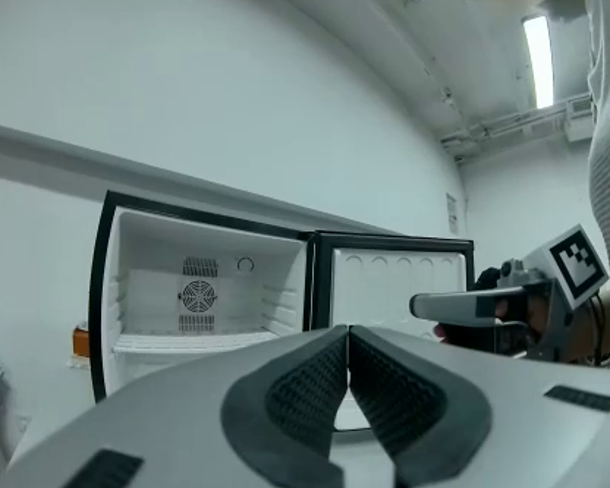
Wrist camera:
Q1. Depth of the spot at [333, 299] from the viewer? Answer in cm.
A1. 46.4 cm

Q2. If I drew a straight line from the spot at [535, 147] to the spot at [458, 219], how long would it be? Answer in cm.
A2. 184.3 cm

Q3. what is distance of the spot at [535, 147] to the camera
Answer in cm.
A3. 211.5 cm

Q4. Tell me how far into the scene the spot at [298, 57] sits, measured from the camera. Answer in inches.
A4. 49.0 in

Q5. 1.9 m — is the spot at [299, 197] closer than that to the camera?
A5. Yes

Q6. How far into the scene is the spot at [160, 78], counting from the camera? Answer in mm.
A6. 787 mm

